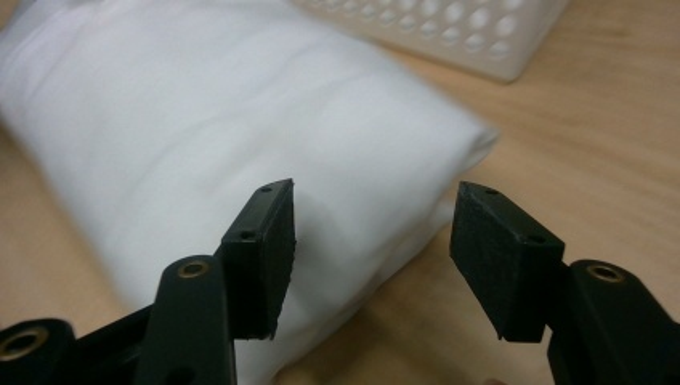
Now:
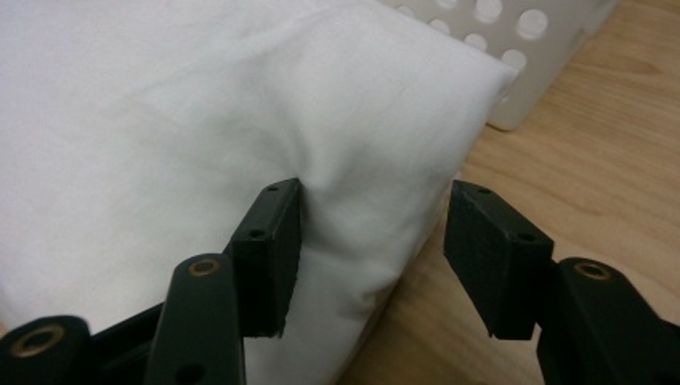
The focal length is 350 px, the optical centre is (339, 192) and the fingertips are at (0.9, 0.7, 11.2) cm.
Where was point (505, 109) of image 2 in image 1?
[502, 65]
